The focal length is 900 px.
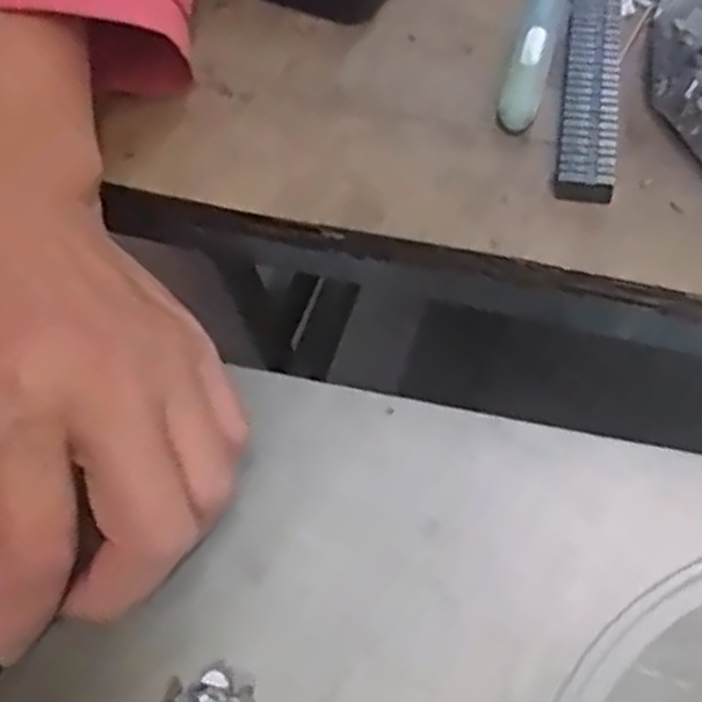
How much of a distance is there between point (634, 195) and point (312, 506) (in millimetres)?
141

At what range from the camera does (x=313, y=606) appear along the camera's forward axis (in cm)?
25.6

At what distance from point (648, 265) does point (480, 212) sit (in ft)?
0.183

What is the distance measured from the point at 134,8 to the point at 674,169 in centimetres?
18.3

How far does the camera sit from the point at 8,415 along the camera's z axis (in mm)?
213

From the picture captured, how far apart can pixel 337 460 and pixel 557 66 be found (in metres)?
0.157

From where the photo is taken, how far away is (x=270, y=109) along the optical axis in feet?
1.048

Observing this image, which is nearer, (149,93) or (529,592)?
(529,592)

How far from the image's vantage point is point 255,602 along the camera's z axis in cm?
25.8

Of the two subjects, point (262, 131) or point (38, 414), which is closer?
point (38, 414)

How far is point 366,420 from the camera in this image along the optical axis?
0.949ft

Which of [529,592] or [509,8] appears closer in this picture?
[529,592]

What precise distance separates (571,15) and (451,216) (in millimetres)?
103

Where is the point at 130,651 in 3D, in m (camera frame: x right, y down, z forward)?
(-0.057, 0.079, 0.253)

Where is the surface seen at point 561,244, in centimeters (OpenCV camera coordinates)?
(6.7, -3.4, 27.9)

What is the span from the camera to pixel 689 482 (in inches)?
10.65

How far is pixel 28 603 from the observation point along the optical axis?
22.8 cm

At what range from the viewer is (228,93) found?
32.8 cm

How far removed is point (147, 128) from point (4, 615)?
0.547 ft

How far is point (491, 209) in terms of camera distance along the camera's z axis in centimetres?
28.8

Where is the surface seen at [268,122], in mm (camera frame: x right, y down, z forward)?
(-29, -81, 316)

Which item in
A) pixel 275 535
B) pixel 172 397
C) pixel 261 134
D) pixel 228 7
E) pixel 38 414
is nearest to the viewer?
pixel 38 414

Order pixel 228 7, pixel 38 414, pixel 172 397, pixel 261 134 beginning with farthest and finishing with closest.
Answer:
pixel 228 7, pixel 261 134, pixel 172 397, pixel 38 414
